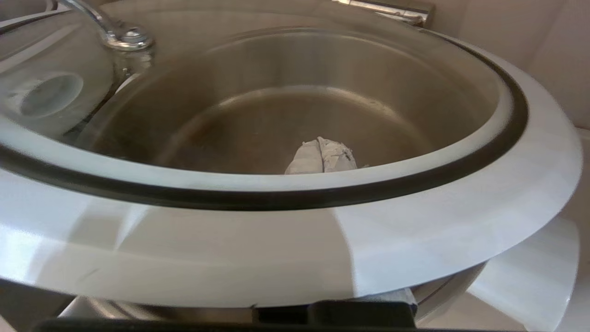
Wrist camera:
the spot at pixel (545, 75) observed depth	29.4 centimeters
depth reading for the spot at pixel (524, 262)	16.3 centimeters
nearer of the spot at pixel (562, 290) and the spot at pixel (555, 38)	The spot at pixel (562, 290)
